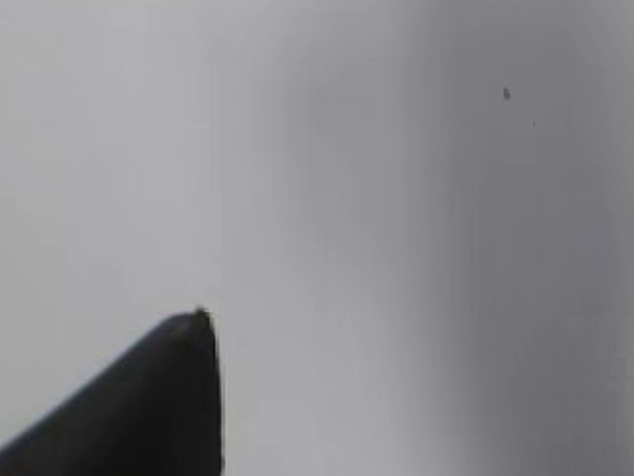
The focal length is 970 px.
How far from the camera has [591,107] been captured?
24.2cm

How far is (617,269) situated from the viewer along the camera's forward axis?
0.259 m

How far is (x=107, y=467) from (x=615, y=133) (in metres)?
0.186

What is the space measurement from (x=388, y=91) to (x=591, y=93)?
52 mm

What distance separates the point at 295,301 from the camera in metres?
0.272

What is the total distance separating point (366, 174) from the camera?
255 millimetres

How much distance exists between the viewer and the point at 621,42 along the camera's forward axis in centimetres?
23.4

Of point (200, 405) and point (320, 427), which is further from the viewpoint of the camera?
point (320, 427)

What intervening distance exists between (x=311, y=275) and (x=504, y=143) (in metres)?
0.064

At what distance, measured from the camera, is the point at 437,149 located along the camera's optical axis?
0.250 meters

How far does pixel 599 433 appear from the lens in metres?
0.282

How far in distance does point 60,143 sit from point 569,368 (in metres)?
0.151

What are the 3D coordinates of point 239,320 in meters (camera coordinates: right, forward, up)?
(-0.021, 0.277, -0.022)

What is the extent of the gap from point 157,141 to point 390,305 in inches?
3.01

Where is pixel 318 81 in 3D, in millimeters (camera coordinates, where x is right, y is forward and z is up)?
(0, 247, 40)

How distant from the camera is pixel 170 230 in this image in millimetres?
267

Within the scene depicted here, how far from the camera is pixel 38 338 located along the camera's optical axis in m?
0.286

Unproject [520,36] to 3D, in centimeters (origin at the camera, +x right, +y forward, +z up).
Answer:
(5.1, 23.6, 5.0)

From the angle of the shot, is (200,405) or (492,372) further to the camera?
(492,372)

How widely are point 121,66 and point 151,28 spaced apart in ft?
0.042

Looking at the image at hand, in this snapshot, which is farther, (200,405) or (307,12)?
(307,12)
